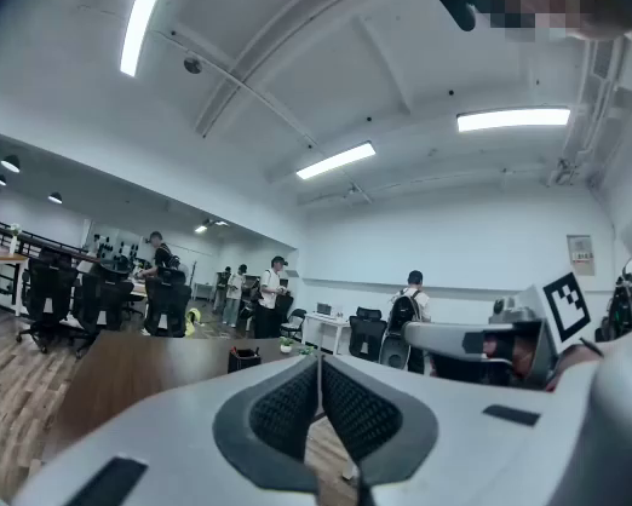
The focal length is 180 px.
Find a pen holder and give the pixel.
<243, 358>
